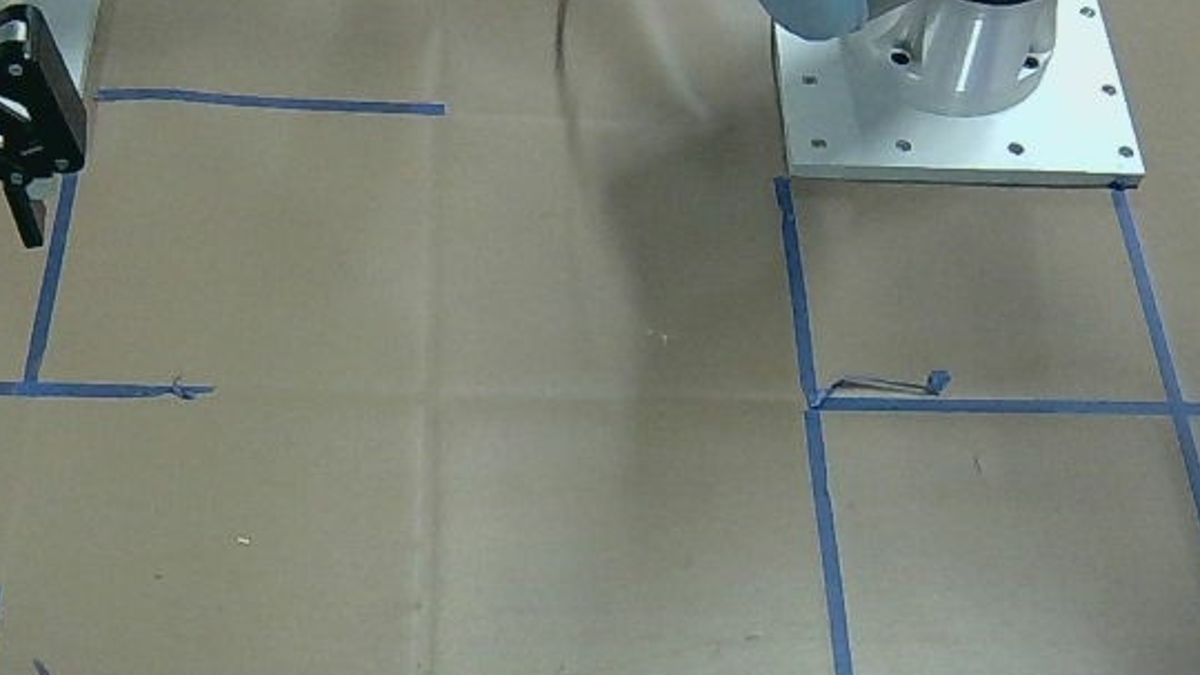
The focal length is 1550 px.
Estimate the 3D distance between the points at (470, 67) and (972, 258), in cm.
37.9
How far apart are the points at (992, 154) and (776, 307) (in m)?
0.208
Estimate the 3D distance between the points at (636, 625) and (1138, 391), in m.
0.374
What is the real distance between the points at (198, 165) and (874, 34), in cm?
48.0
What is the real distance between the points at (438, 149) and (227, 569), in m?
0.352
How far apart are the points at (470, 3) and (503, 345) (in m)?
0.311
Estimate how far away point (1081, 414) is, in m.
0.994
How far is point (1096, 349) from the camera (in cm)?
102.0
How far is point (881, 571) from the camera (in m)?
0.933
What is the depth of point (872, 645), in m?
0.902
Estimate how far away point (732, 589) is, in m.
0.913
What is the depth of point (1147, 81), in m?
1.150
